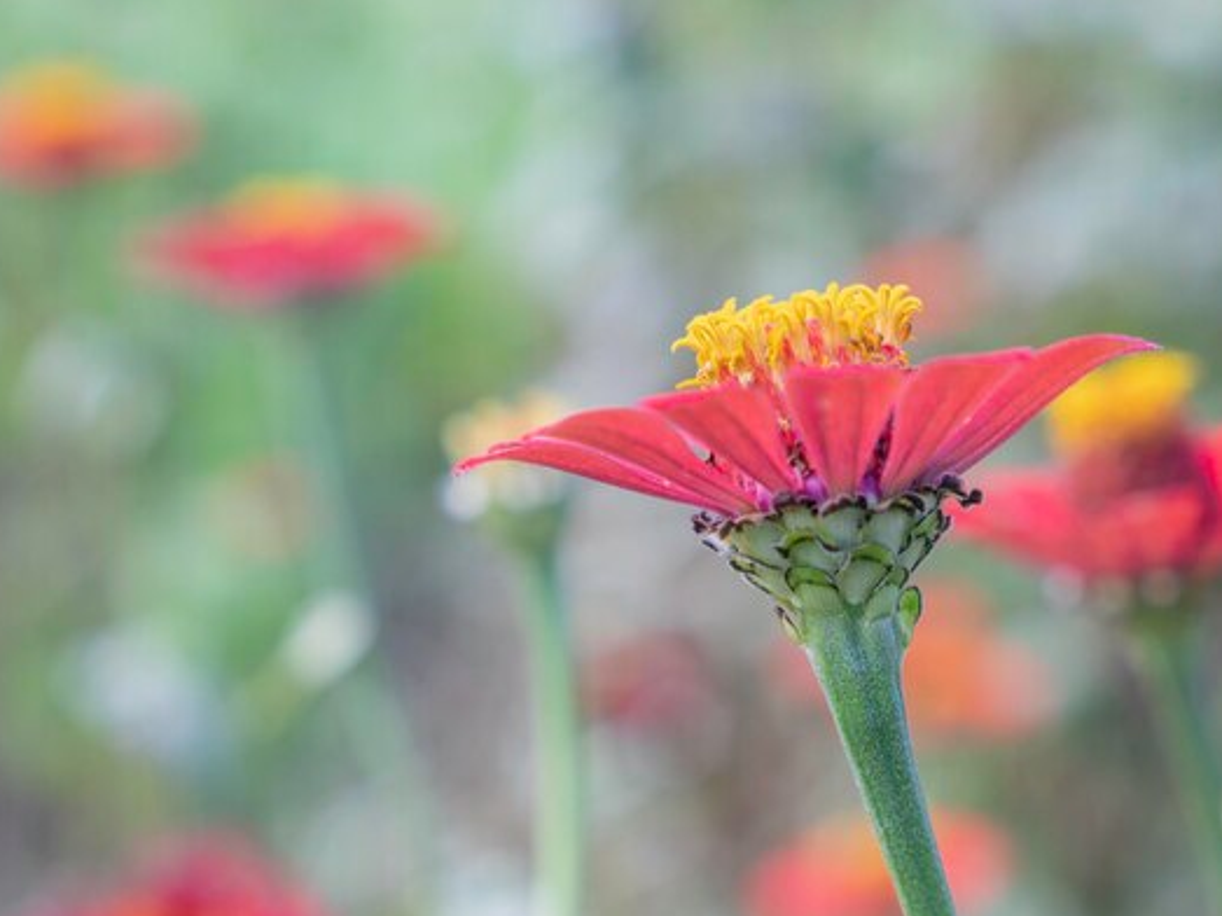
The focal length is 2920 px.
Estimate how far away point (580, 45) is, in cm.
53.1
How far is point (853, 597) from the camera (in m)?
0.231
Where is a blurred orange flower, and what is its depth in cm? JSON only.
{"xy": [288, 241], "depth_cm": 46.4}
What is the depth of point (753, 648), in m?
0.604
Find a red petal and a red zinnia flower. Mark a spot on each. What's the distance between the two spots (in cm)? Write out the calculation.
Red petal: at (625, 456), depth ≈ 22.6 cm
Red zinnia flower: at (811, 407), depth ≈ 22.4 cm
Offset in the image plane ≈ 1.5 cm
Depth offset = 22.6 − 22.4 = 0.2 cm
Total distance = √(offset in the image plane² + depth offset²) = √(1.5² + 0.2²) = 1.5 cm
